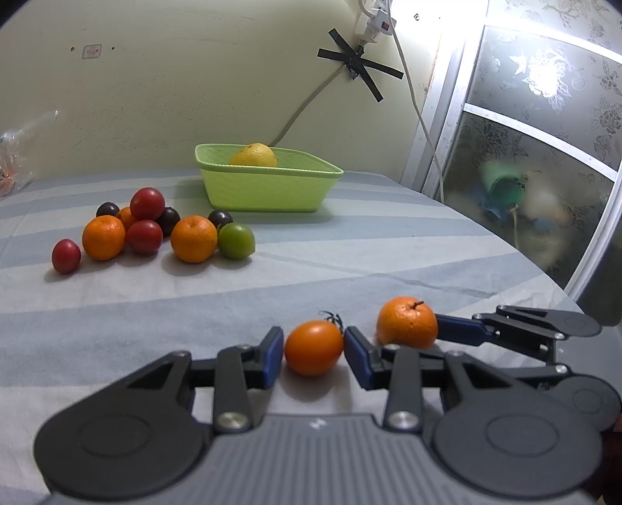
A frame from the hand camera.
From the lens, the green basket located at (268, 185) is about 29.2 cm away.
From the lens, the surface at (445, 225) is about 43.1 cm away.
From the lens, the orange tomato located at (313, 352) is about 13.7 cm away.
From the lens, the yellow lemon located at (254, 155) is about 32.6 cm away.
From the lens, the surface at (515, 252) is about 42.6 cm away.
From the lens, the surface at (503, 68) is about 46.4 cm away.
